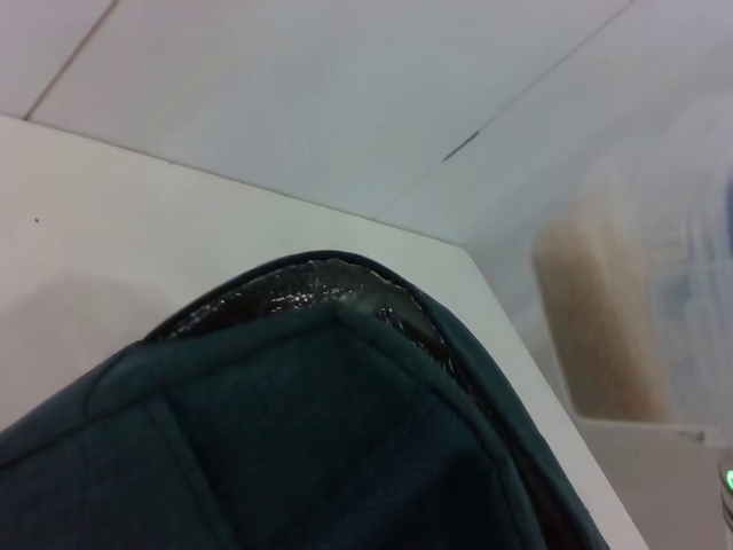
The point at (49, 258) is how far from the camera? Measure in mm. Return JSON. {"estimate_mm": 378}
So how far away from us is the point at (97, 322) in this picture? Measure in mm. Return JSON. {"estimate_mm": 378}
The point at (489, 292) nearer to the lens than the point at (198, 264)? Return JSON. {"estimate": false}
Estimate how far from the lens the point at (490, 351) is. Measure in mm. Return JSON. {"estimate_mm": 779}
